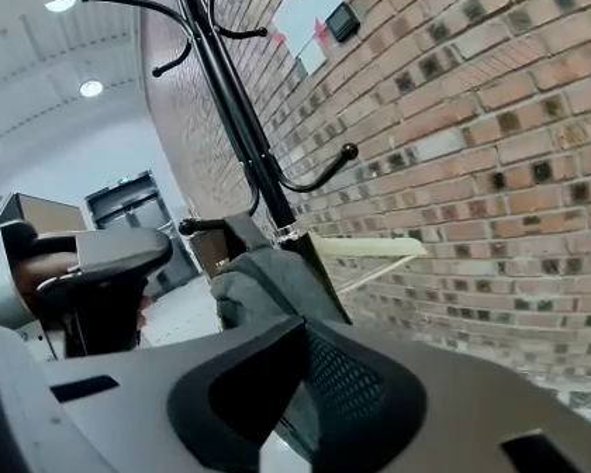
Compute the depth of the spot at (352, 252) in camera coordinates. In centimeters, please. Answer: 38.1
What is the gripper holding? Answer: The gripper doesn't appear to be clearly holding anything, though dark grey fabric hangs just beyond it.
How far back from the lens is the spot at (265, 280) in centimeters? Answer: 19.8
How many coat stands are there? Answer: One
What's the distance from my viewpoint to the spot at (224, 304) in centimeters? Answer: 22.1
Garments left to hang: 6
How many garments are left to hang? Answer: There are 6 garments left to hang.
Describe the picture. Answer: A tilted view past a gripper shows a black coat stand with dark grey fabric and a pale hanger on it, beside a brick wall in a room with a dark-framed door.
